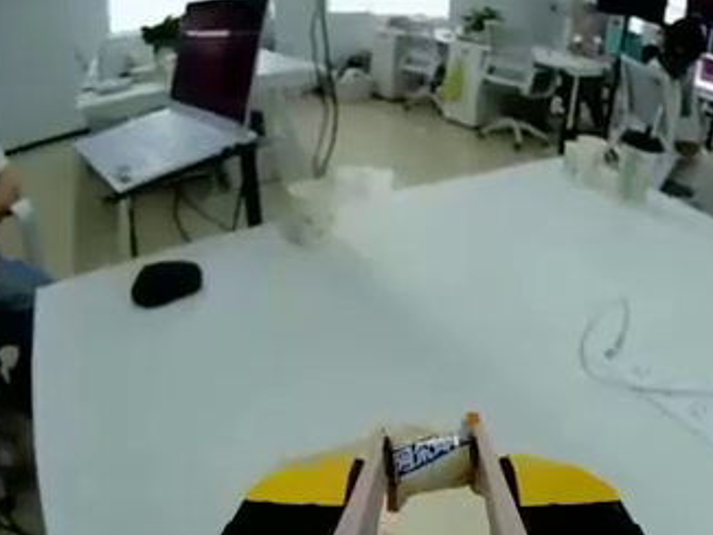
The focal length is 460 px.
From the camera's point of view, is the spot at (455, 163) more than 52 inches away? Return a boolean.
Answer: true
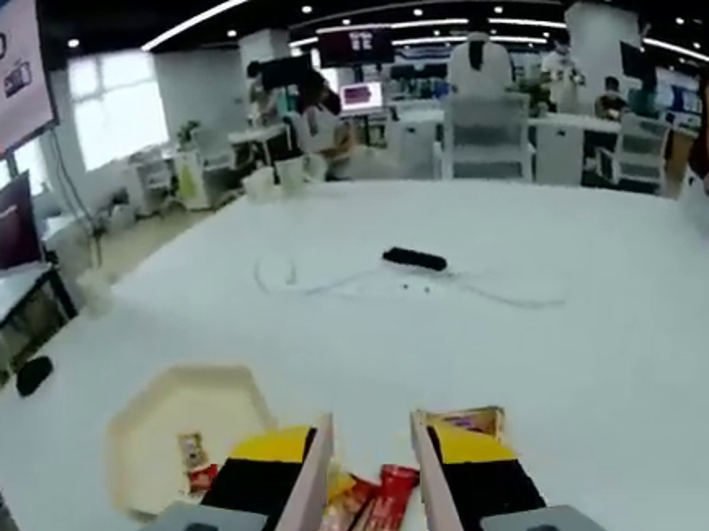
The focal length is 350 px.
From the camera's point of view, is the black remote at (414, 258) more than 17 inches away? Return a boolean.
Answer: true
